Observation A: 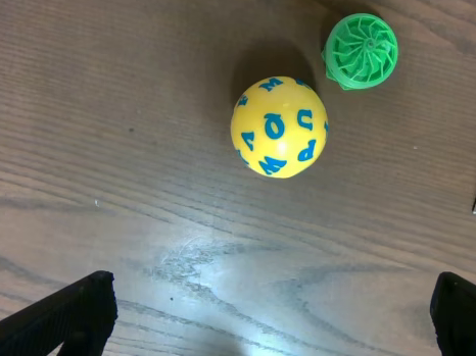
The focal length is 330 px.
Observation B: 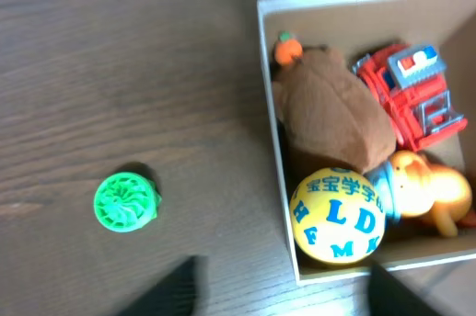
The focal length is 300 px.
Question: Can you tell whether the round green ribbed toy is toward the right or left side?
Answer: left

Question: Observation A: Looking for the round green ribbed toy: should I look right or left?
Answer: right

